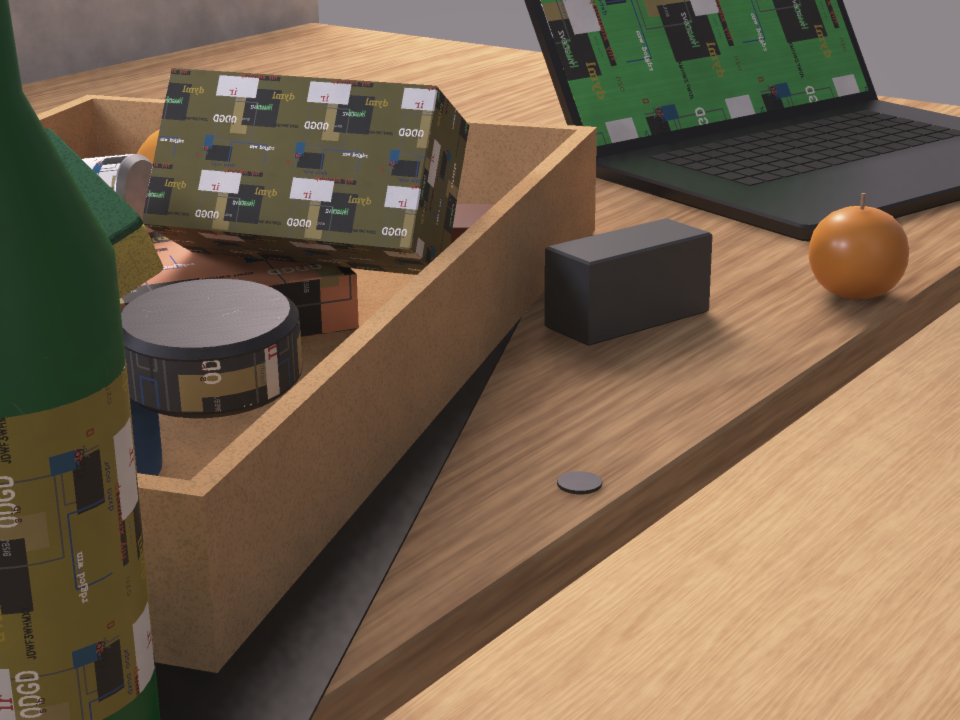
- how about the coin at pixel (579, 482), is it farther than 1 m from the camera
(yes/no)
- No
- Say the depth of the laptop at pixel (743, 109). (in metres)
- 1.395 m
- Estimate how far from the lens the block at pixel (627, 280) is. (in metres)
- 0.943 m
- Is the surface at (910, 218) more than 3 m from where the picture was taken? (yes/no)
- No
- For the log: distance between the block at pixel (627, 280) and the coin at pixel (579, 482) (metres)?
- 0.207 m
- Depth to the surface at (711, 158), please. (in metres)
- 1.294 m
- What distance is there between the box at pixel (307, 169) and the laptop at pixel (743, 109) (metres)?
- 0.602 m
